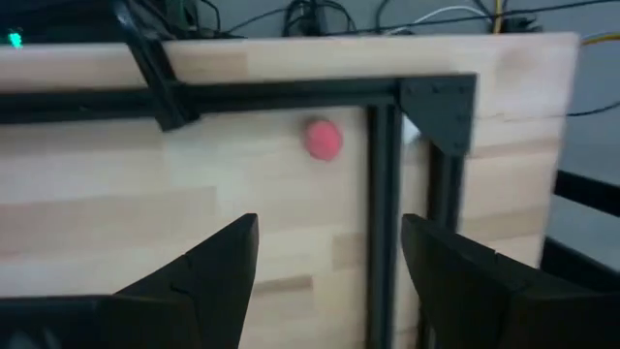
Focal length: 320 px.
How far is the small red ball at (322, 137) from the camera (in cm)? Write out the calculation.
Physical size ≈ 3.0 cm
Endpoints: (322, 117), (322, 160)
Size in the image = 160 - 117 = 43 px
Depth = focal length * physical size / size in the image = 320 * 3.0 / 43 = 22.3 cm
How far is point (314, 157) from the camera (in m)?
0.246
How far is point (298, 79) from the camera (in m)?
0.216
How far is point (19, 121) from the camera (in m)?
0.188
